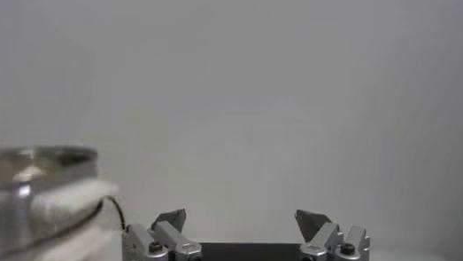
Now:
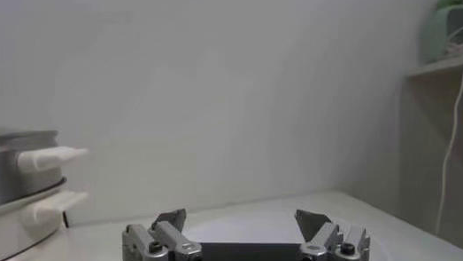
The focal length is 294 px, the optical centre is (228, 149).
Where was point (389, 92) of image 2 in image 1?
out of view
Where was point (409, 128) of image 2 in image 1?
out of view
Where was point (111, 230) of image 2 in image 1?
hidden
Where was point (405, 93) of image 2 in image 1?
out of view
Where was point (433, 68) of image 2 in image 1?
out of view
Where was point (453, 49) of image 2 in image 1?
out of view
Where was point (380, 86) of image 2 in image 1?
out of view
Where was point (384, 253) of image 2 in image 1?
out of view
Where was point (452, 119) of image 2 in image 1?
out of view
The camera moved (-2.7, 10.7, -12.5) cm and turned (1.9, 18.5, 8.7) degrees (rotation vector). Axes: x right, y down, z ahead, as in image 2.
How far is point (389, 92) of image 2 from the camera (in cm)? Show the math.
Same point in image 1: out of view, so can't triangulate
Depth by eye ≈ 86.5 cm
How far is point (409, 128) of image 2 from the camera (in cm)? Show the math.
Same point in image 1: out of view, so can't triangulate
Depth by eye ≈ 89.9 cm
